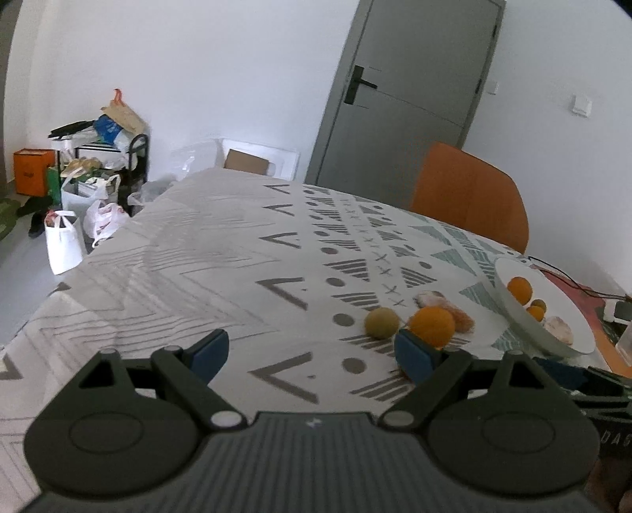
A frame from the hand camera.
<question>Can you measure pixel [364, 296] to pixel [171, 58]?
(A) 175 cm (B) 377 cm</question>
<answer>(A) 175 cm</answer>
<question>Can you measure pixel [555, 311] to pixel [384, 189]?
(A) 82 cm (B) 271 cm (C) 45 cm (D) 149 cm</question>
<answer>(D) 149 cm</answer>
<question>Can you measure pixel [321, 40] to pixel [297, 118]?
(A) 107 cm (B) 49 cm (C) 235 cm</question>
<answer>(B) 49 cm</answer>
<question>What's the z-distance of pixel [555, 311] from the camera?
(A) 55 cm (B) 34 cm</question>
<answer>(B) 34 cm</answer>
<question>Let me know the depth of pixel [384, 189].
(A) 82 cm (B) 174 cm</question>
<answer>(B) 174 cm</answer>
